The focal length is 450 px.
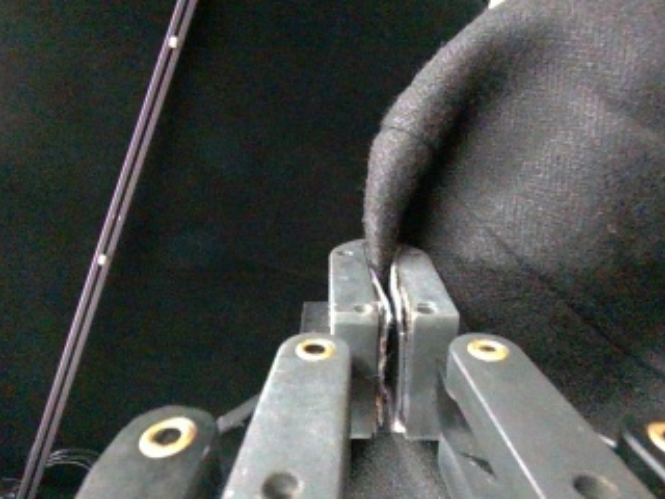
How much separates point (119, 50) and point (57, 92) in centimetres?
16.9

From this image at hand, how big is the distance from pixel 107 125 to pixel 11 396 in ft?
2.347

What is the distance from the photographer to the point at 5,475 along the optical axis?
1.167 metres

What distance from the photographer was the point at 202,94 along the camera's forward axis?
3.669 ft

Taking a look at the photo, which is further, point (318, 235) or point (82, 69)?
point (318, 235)

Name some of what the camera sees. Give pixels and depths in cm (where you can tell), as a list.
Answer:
- black cloth bag (570,208)
- thin slanting rail (119,227): 109.5 cm

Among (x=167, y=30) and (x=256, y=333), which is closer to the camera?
(x=167, y=30)

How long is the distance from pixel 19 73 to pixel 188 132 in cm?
36.9

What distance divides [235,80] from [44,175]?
0.503 meters

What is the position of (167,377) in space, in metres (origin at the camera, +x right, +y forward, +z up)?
(-0.455, 1.245, -0.352)

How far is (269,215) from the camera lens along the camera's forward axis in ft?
4.027

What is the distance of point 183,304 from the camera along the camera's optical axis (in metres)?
1.211

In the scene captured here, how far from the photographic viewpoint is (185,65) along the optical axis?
1.093m

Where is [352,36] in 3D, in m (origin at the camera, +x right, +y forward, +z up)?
(0.053, 1.200, 0.568)

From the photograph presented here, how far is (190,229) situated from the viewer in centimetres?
117.3

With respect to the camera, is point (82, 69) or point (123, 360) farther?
point (123, 360)

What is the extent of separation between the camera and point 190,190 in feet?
3.783

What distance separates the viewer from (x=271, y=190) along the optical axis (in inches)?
47.88
